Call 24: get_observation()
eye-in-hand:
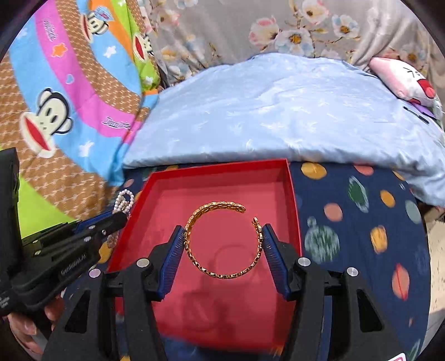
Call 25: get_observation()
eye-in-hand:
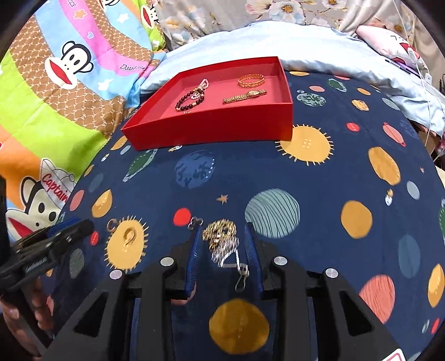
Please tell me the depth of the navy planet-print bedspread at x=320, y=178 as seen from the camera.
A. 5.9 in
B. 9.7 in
A

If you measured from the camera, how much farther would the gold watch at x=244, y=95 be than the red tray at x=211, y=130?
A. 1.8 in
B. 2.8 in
B

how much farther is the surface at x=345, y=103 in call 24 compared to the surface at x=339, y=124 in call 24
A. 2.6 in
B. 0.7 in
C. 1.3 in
A

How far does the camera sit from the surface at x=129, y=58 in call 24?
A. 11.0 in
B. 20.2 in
B

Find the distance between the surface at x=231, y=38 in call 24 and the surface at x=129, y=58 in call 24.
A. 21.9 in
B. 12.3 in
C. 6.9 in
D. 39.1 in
A

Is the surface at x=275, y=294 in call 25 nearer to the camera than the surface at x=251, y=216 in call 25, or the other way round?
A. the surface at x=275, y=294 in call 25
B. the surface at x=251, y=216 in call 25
A

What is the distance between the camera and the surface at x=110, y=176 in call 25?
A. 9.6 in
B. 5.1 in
A

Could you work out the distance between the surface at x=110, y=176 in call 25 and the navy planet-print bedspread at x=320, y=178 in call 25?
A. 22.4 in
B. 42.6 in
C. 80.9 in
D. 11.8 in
D

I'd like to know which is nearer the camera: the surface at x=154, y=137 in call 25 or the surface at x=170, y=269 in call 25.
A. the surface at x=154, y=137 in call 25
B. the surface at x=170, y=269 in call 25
B

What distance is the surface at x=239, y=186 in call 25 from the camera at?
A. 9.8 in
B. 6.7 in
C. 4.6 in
B

